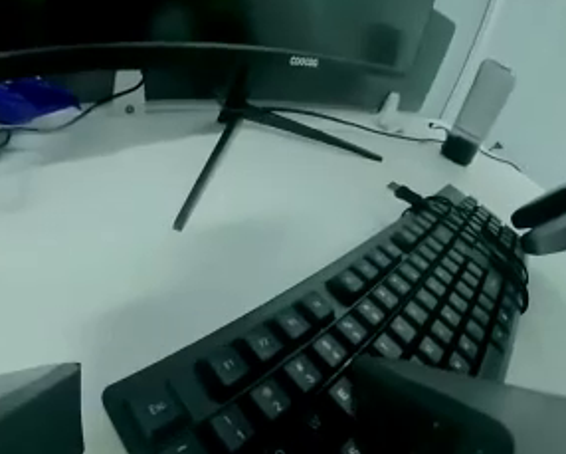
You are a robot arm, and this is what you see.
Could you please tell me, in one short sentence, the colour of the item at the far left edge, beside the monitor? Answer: It is blue.
Determine whether the spot at x=244, y=286 is positioned farther from the camera than the keyboard at x=369, y=328. (yes/no) Answer: yes
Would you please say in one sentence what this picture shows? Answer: A dark keyboard with a cable lying on it sits on a pale desk in front of a monitor on a stand, with parts of a gripper at the edges of the view.
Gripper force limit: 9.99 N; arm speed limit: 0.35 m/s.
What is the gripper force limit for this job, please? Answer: 9.99 N
Work out how far the spot at x=99, y=179 is from the camera's viewpoint. Give it in m. Reply in plain English. Answer: The range from the camera to the spot at x=99, y=179 is 0.229 meters.
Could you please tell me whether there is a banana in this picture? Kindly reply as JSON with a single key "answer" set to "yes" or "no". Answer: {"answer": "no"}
